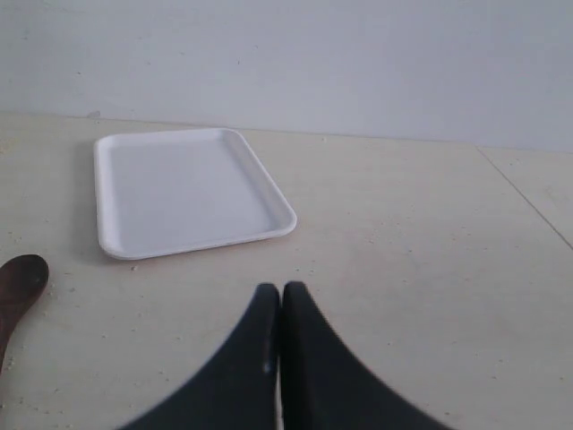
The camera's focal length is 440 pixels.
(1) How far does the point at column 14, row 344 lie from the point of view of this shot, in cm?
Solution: Approx. 32.0 centimetres.
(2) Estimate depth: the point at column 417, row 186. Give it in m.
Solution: Approx. 0.578 metres.
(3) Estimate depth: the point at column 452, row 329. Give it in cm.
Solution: Approx. 37.2 centimetres.
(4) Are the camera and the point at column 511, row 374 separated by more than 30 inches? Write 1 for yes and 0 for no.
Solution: 0
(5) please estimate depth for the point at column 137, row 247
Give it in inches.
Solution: Approx. 16.6 inches.
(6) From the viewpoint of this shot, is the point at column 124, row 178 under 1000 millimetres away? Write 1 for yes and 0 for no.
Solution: 1
